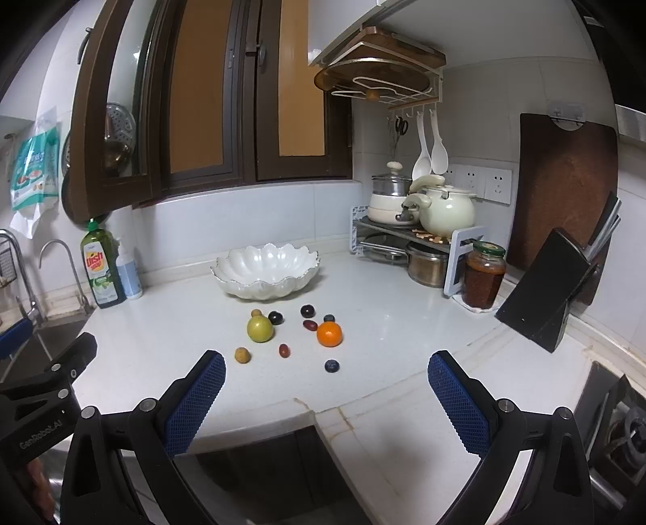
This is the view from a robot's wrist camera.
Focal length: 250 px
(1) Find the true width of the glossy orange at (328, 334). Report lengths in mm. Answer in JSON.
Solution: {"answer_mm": 43}
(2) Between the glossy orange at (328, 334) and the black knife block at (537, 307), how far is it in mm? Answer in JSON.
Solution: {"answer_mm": 425}
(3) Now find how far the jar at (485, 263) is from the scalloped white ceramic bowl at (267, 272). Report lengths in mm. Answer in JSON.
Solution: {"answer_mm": 575}
